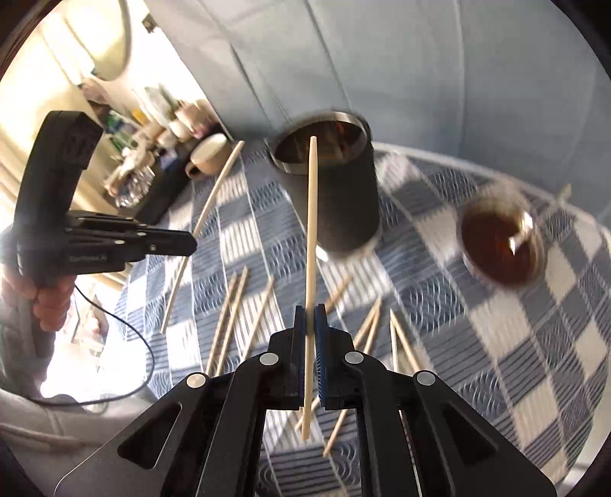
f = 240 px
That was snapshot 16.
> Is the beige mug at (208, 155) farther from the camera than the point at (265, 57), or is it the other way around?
beige mug at (208, 155)
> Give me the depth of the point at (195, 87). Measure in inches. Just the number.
17.8
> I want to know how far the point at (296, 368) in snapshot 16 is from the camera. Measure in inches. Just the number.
3.0
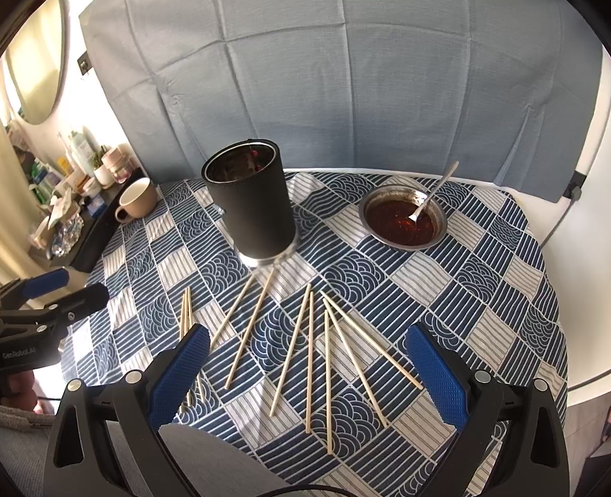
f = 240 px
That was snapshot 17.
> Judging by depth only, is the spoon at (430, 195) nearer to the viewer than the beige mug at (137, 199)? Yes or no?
Yes
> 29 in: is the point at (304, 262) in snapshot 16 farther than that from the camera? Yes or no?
No
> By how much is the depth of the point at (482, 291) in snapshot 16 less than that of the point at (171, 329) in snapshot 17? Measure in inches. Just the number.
3.8
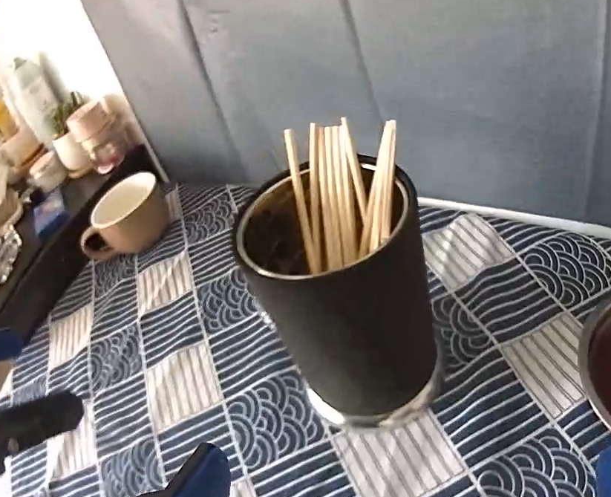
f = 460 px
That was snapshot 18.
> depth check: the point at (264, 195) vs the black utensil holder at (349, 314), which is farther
point at (264, 195)
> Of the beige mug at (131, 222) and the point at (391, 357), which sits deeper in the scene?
beige mug at (131, 222)
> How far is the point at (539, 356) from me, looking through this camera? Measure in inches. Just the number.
12.2
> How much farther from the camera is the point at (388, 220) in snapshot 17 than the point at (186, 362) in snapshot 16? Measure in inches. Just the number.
3.0
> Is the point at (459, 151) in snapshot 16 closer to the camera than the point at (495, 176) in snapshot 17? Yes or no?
Yes
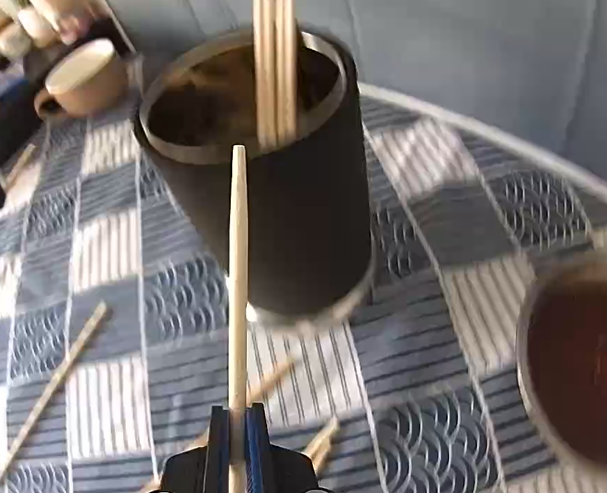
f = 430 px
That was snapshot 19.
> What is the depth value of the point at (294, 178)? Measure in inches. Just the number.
6.9
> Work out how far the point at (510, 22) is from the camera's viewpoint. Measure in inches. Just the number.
9.9
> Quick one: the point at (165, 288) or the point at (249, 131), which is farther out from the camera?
point at (165, 288)
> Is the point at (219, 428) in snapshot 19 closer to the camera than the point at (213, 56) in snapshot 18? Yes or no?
Yes
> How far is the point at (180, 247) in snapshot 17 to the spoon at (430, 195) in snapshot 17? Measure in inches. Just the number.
18.5
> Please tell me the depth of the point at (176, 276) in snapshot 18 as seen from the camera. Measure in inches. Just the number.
20.1
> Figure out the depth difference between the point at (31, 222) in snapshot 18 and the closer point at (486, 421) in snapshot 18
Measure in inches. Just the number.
13.0
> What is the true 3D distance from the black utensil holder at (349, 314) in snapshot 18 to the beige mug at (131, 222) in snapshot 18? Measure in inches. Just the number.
15.1
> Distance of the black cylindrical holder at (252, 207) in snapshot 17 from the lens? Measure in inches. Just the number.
11.6
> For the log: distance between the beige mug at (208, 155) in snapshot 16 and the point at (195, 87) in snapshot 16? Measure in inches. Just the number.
8.4
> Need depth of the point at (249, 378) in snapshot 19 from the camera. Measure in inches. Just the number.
10.9
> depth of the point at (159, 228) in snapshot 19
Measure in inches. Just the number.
14.1
